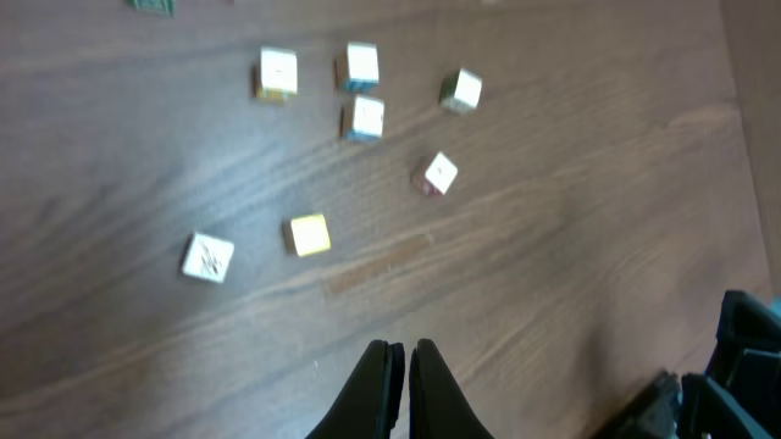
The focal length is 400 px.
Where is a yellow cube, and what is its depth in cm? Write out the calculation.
Position in the image: (308, 237)
Edges: (288, 240), (327, 230)
Size in pixels = √((327 - 288)² + (240 - 230)²) = 40 px
True size ≈ 3.4 cm
Depth = focal length · true size / size in pixels = 400 · 3.4 / 40 = 34.0 cm
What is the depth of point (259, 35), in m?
0.348
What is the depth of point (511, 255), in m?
0.481
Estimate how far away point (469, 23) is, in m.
0.455
